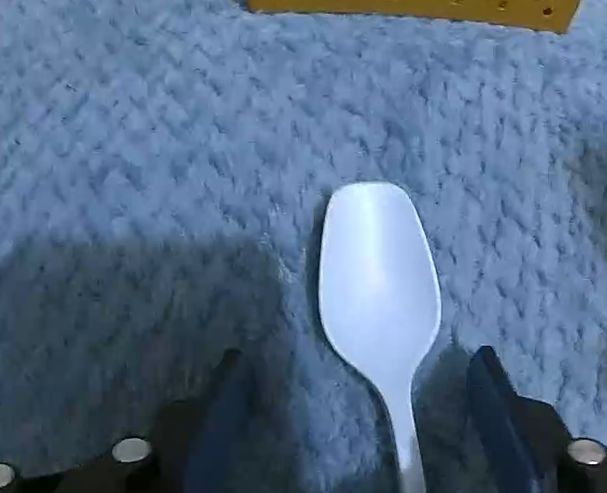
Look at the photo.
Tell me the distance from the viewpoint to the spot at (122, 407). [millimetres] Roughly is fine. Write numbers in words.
one hundred nineteen millimetres

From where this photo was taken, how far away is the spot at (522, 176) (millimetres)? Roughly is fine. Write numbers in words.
one hundred fifty millimetres

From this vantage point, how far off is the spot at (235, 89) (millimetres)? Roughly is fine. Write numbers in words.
one hundred sixty-eight millimetres

